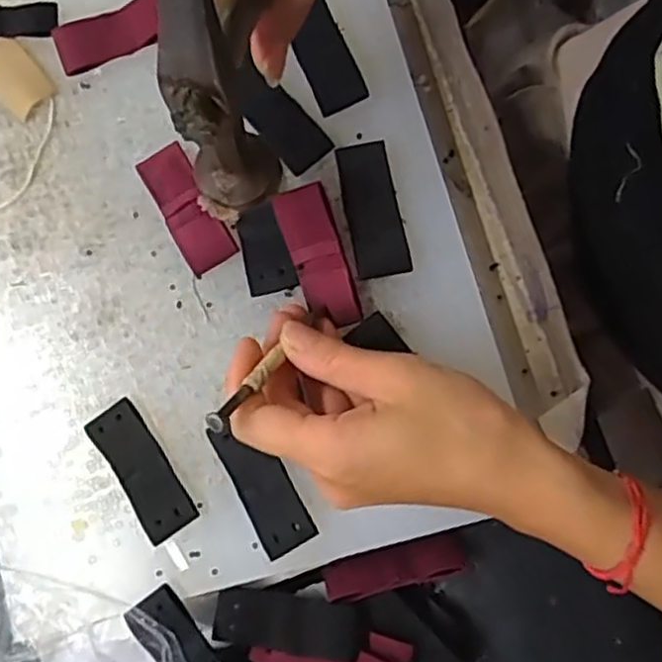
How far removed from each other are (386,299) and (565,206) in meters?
0.170

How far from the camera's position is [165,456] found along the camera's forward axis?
34.6 centimetres

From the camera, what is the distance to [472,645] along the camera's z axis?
0.366 metres

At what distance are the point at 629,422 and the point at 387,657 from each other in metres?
0.243

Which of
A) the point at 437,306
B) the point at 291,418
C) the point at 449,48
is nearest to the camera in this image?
the point at 291,418

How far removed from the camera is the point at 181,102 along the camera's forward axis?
0.231 metres

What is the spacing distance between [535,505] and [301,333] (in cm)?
11.5

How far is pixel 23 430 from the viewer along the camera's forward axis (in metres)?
0.354

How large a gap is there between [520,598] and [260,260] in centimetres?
21.5

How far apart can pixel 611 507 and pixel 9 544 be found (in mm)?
273

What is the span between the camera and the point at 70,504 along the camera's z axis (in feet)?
1.138

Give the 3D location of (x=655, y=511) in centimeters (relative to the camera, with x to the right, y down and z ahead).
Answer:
(12.2, 6.8, 27.2)

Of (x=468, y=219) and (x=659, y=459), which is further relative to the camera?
(x=659, y=459)

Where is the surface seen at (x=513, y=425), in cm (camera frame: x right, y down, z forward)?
(6.7, 3.5, 26.3)

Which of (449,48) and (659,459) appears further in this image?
(659,459)

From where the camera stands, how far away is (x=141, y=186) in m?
0.361

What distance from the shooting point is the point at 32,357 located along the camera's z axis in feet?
1.171

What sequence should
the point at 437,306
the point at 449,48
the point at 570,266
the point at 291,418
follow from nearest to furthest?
the point at 291,418 → the point at 437,306 → the point at 449,48 → the point at 570,266

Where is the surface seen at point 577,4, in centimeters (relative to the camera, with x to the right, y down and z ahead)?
(36.7, -48.6, 104.0)

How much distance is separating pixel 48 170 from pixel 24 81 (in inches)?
2.01

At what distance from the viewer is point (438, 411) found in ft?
0.881

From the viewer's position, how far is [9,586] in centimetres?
34.4

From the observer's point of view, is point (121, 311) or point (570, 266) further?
point (570, 266)
